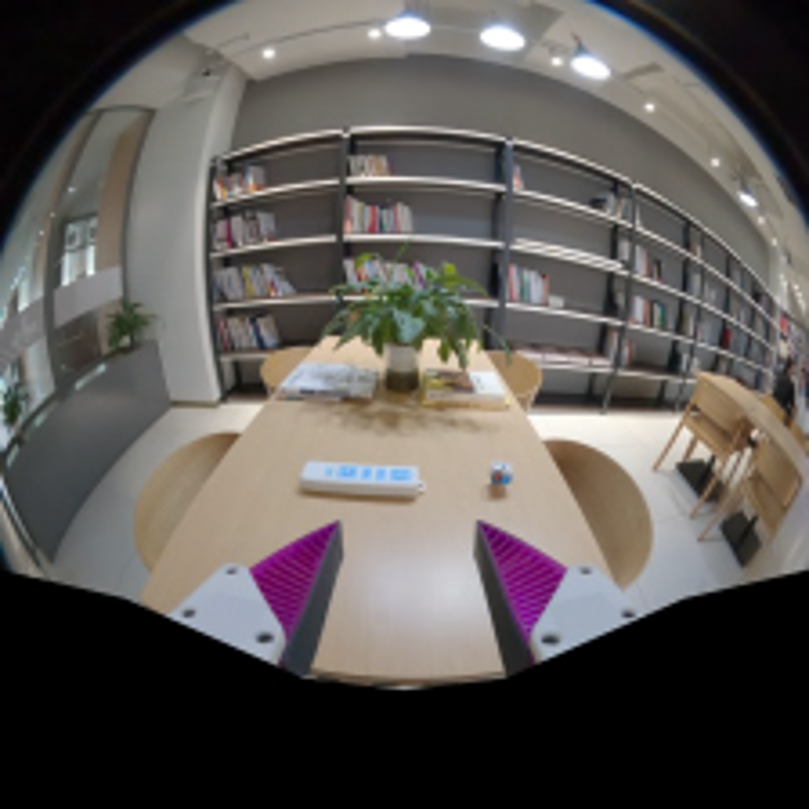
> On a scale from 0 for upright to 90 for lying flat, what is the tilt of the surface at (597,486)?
24°
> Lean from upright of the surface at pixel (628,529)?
25°
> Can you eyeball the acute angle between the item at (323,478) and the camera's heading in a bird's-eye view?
90°
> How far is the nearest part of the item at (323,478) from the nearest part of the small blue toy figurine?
11.2 cm
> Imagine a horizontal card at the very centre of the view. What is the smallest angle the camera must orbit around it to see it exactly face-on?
62°
